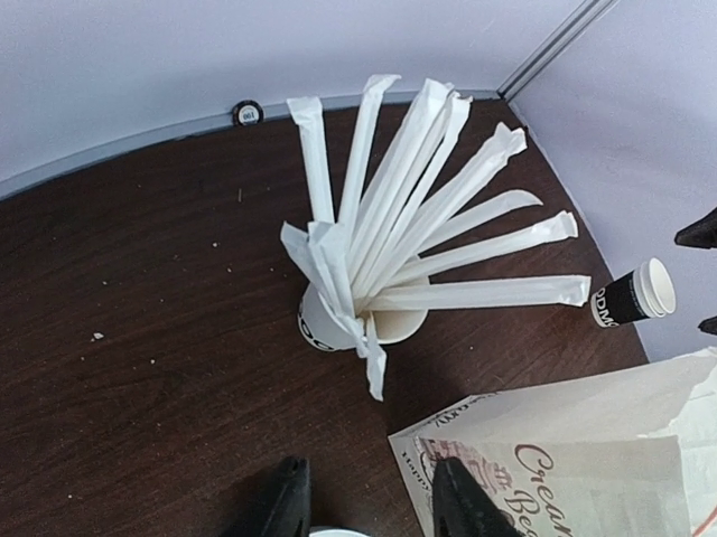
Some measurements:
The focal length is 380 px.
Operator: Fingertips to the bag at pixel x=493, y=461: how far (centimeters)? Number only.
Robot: 15.7
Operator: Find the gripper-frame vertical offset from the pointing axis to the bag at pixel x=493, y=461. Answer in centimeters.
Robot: 10.7 down
